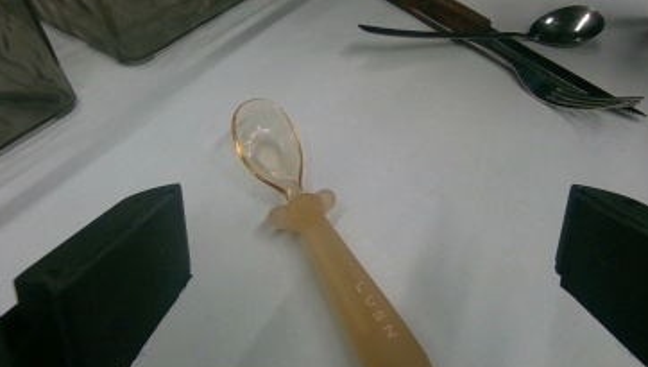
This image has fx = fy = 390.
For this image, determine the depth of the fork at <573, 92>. Roughly 214 mm.
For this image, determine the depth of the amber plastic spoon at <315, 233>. Roughly 143 mm.
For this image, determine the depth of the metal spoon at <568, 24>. Roughly 251 mm.
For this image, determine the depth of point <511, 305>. Roughly 142 mm.
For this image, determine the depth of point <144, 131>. Roughly 179 mm.
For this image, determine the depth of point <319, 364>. Roughly 125 mm.
